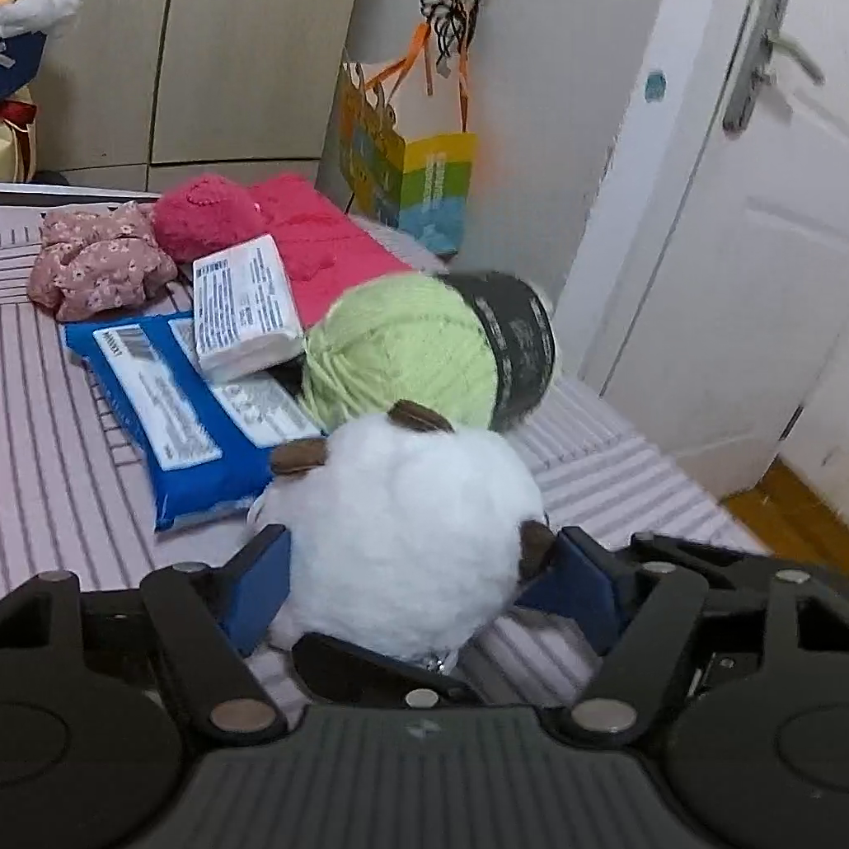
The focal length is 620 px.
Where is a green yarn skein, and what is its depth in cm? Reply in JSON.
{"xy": [396, 337], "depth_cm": 22.3}
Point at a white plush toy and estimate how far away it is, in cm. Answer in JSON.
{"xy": [414, 523], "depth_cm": 14.4}
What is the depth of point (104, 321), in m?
0.278
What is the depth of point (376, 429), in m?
0.159
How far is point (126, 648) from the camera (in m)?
0.081
